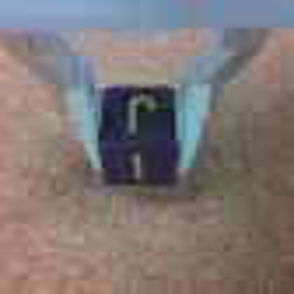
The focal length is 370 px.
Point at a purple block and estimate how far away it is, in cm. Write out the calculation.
Pixel: (145, 152)
Endpoints: (138, 89), (138, 183)
Size in the image = 183 - 89 = 94 px
Real size: about 4.6 cm
Depth = focal length * real size / size in the image = 370 * 4.6 / 94 = 18.1 cm
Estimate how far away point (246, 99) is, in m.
0.241
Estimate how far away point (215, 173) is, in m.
0.214
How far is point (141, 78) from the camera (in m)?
0.259
